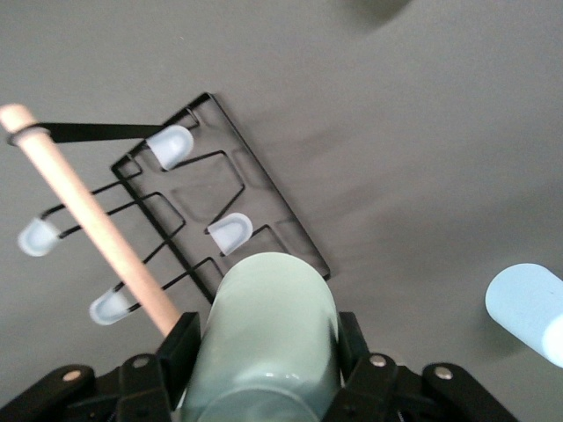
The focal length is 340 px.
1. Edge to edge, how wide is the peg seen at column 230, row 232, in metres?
0.025 metres
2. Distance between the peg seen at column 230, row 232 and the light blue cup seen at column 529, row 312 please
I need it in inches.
11.3 inches
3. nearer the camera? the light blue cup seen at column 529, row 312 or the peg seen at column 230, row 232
the peg
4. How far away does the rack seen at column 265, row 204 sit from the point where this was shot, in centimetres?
36.0 centimetres
